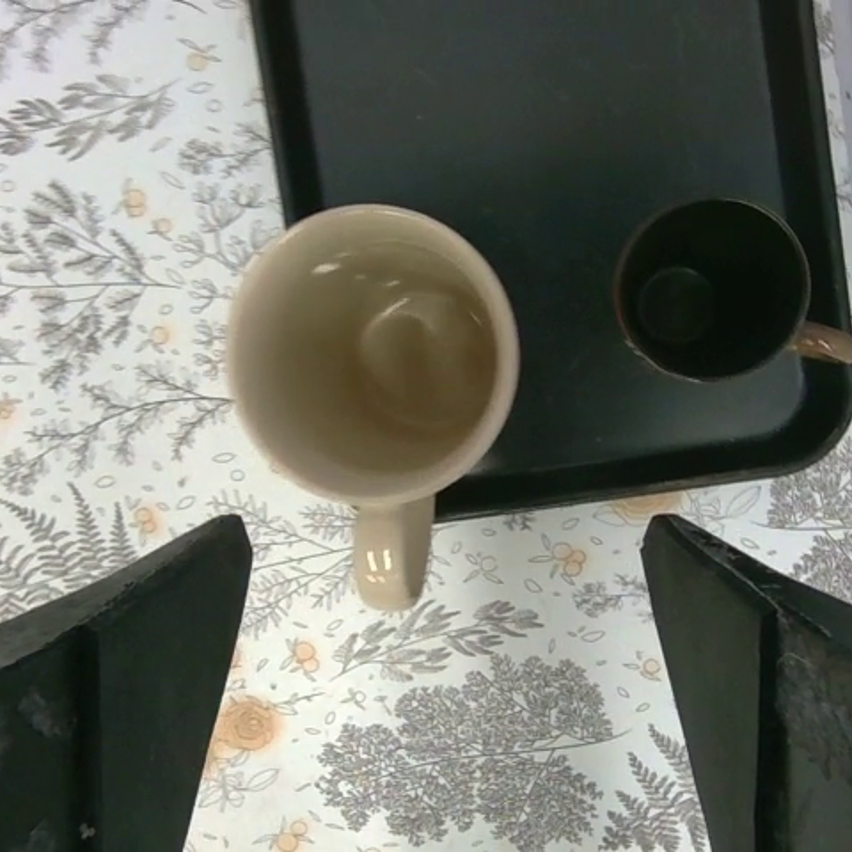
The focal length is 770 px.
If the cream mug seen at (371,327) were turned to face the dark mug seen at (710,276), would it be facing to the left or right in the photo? right
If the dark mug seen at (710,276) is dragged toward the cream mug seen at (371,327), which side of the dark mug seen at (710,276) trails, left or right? right
